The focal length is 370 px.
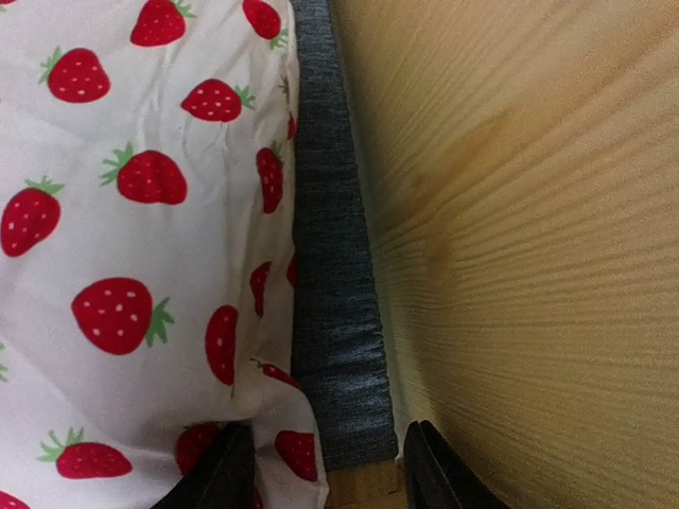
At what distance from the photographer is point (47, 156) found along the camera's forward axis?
65 mm

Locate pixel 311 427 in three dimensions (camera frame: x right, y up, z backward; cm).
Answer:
(-0.6, -4.7, -9.2)

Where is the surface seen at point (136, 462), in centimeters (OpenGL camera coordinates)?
(-4.2, -4.4, -6.1)

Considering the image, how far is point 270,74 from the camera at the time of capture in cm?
9.9

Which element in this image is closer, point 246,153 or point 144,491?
point 144,491

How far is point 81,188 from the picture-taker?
0.067 m

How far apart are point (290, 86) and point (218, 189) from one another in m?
0.045

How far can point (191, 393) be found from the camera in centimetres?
7.1

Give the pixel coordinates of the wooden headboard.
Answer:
(520, 266)

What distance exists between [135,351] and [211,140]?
0.172 ft

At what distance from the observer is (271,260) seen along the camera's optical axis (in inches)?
3.82

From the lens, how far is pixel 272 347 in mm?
99

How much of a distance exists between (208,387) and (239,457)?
0.020 metres

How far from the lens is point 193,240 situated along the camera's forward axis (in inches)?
3.00

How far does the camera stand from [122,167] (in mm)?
72

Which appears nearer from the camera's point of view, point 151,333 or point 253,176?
point 151,333
